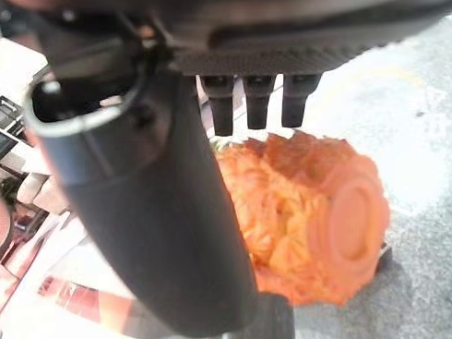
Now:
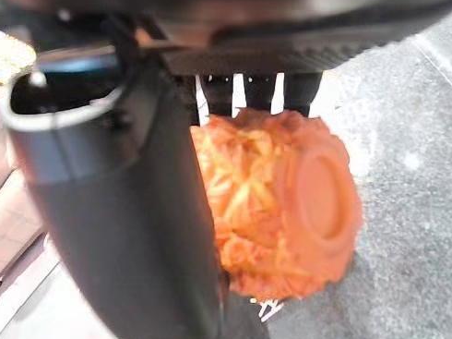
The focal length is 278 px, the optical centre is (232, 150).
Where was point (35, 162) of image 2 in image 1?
moved
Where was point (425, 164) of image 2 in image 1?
out of view
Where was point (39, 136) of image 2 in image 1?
moved
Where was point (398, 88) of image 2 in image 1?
out of view
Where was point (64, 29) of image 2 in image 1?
on the gripper
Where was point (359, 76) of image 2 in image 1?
out of view
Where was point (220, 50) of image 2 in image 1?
on the gripper
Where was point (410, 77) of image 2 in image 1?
out of view
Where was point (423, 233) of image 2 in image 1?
out of view
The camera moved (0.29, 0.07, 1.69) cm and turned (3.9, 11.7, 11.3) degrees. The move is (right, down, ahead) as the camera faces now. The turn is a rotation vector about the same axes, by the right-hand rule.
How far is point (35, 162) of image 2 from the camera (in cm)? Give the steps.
In image 1: it moved, so can't triangulate
Estimated depth ≈ 4.7 cm
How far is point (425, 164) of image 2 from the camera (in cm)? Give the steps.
In image 1: out of view, so can't triangulate
Estimated depth ≈ 38.7 cm
